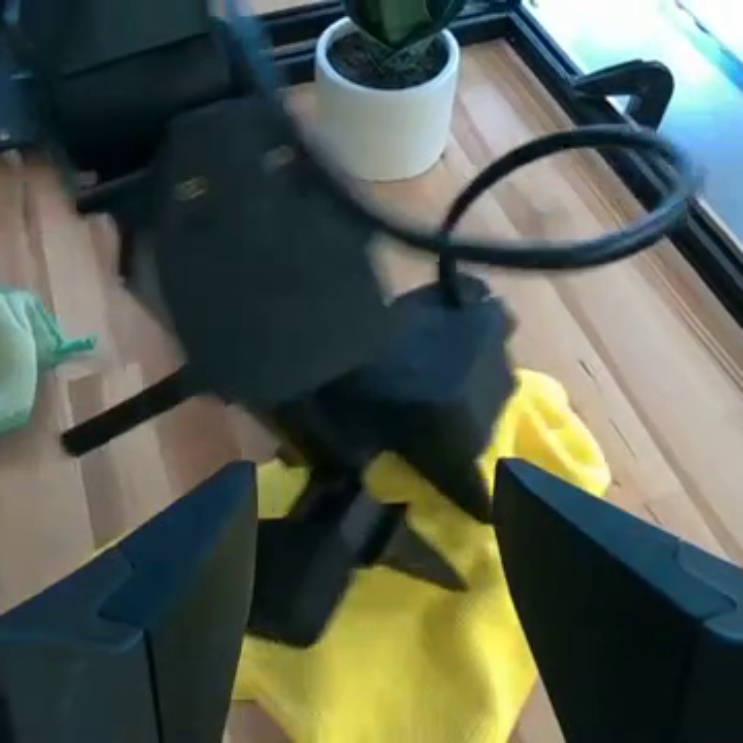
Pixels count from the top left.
Should the hand be moved left or right to match up with the yellow cloth at x=415, y=673? Use a full sentence.
Relative to my fingers, the yellow cloth at x=415, y=673 is on my right.
How far to go forward till I'm level with the yellow cloth at x=415, y=673? Use a full sentence.
The forward distance from the fingertips along the gripper's pointing direction to the yellow cloth at x=415, y=673 is 148 mm.
quick one: wrist camera frame, up or down for the fingers to point at the yellow cloth at x=415, y=673
Use a full sentence.
Seen from the hand camera, aiming at the yellow cloth at x=415, y=673 calls for a shift down.
